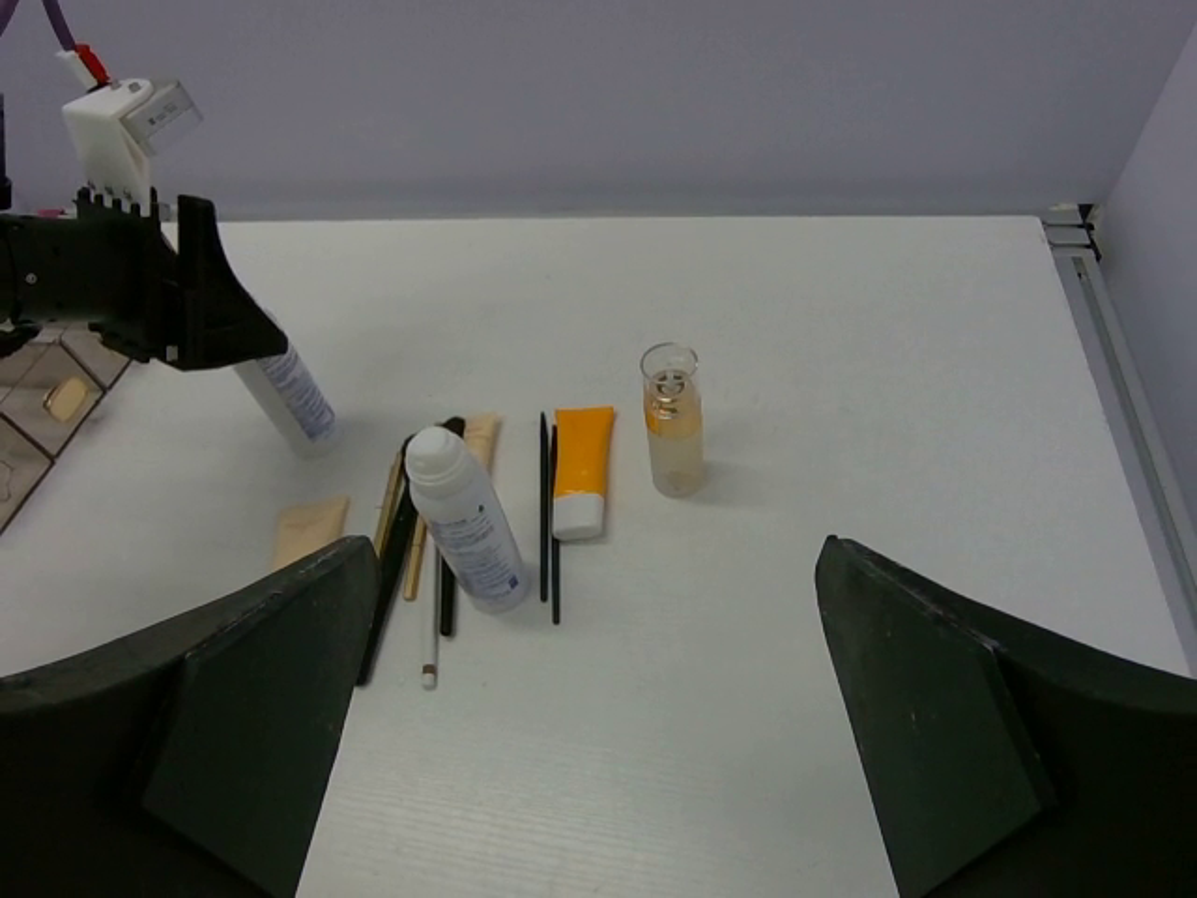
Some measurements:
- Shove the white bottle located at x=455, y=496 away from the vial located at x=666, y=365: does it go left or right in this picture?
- left
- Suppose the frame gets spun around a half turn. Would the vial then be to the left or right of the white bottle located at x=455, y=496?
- left
